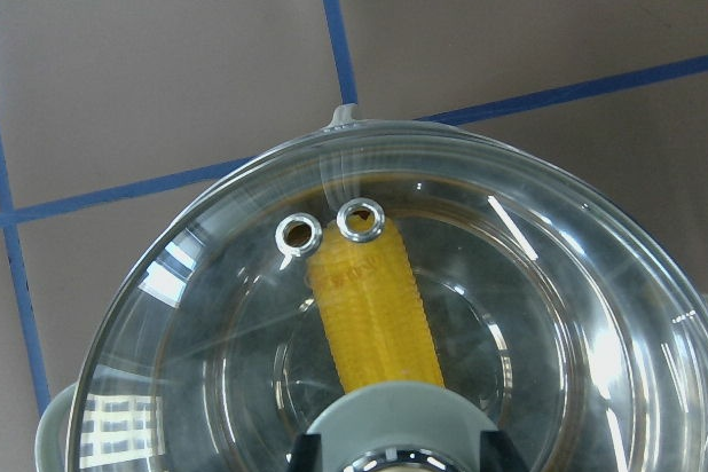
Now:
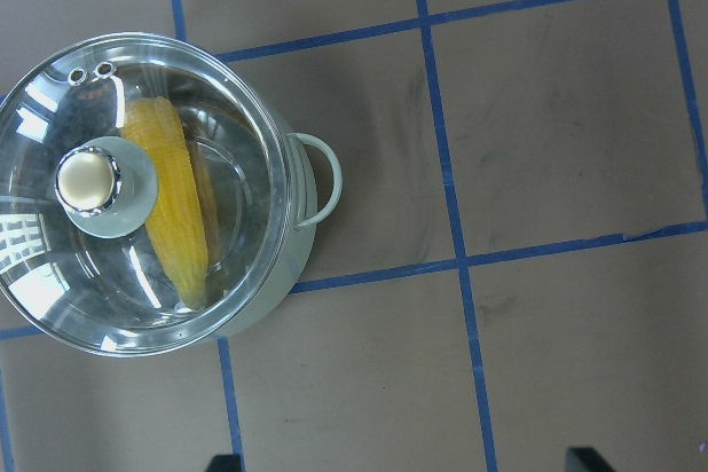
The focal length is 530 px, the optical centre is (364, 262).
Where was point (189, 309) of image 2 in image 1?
out of view
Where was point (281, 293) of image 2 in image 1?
out of view
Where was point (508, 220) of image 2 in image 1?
out of view
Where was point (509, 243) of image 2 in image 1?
out of view
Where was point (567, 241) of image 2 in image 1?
out of view
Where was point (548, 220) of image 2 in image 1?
out of view
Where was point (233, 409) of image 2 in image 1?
out of view
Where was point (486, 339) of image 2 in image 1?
out of view
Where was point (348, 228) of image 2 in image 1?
hidden
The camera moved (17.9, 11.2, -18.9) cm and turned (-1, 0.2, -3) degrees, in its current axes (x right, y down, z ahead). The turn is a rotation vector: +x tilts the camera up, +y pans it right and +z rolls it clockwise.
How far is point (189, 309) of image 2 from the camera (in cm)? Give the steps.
Same point in image 1: out of view, so can't triangulate
Depth by eye ~ 45.3 cm
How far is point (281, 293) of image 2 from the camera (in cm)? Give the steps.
Same point in image 1: out of view, so can't triangulate
Depth by eye ~ 47.1 cm
